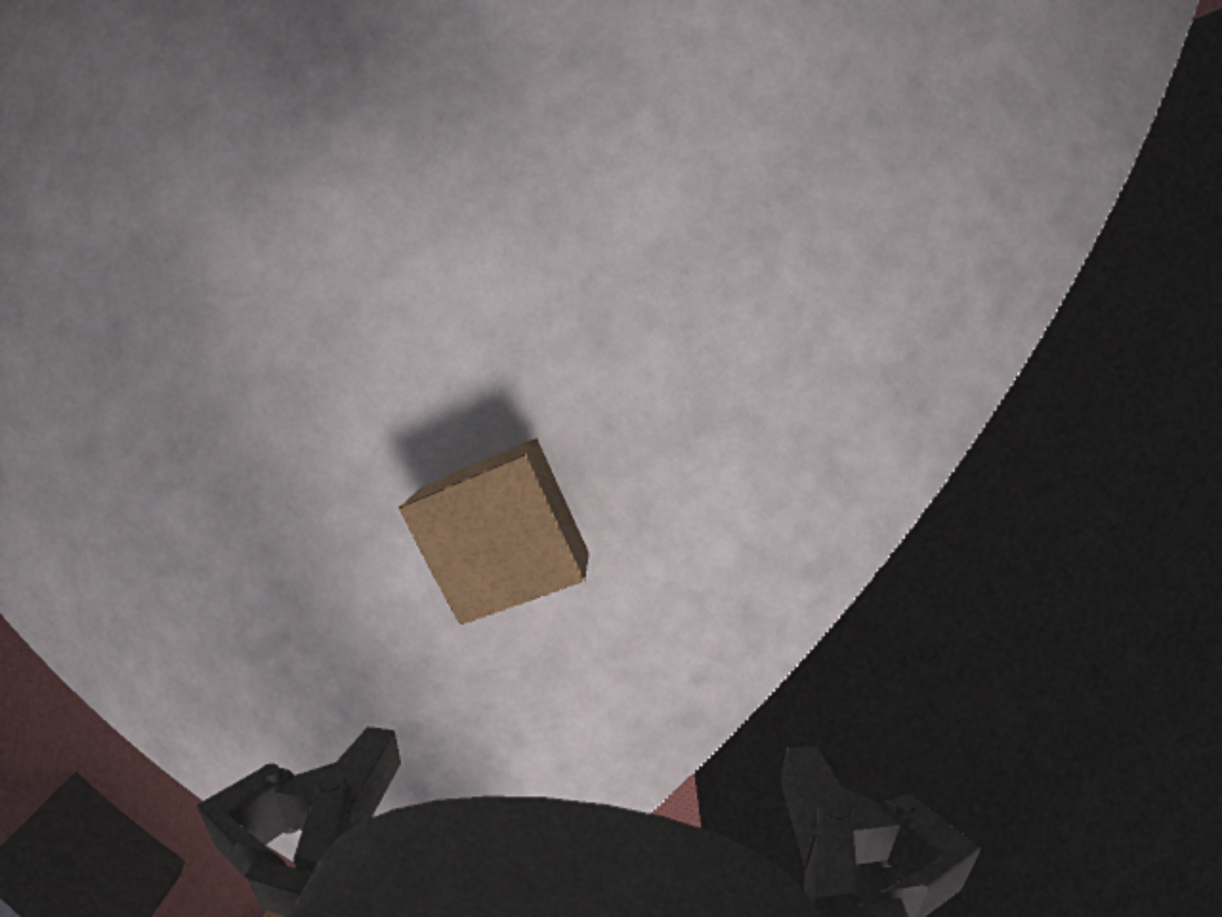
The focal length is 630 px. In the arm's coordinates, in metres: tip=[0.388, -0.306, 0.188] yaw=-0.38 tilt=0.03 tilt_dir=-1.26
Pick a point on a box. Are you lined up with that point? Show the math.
Box: at (497, 533)
Where the gripper would land: (610, 502)
Error right in the picture ~ -0.054 m
Error up in the picture ~ -0.005 m
Picture right, in the arm's axes = (cos(yaw), sin(yaw)) = (cos(-0.38), sin(-0.38)) = (0.929, -0.371)
Picture up, in the arm's axes = (-sin(yaw), cos(yaw)) = (0.371, 0.929)
Move = error right * picture right + error up * picture up = -0.054 * (0.929, -0.371) + (-0.005) * (0.371, 0.929) = (-0.052, 0.015) m
New position = tip + move = (0.388, -0.306) + (-0.052, 0.015) = (0.336, -0.291) m
Length of the move = sqrt((-0.052)**2 + 0.015**2) = 0.054 m
Lined up (within 0.02 m)? 0.054 >= 0.02, so no
